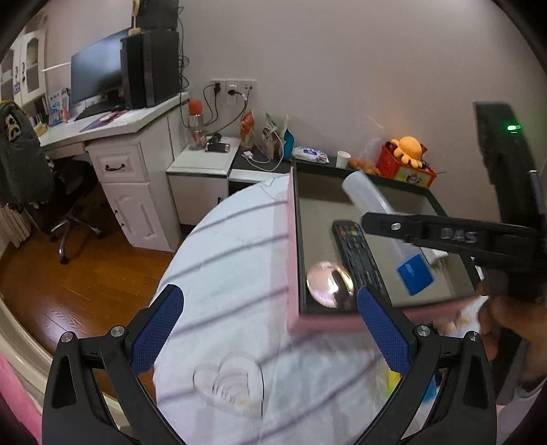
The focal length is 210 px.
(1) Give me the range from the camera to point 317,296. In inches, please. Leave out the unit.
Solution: 6.5
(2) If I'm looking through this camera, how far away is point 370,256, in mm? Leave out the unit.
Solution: 244
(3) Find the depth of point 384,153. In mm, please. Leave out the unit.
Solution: 1026
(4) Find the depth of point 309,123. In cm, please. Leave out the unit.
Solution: 103.2
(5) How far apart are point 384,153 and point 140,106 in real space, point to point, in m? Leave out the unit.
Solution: 1.265
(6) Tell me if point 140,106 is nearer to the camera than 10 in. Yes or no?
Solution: No
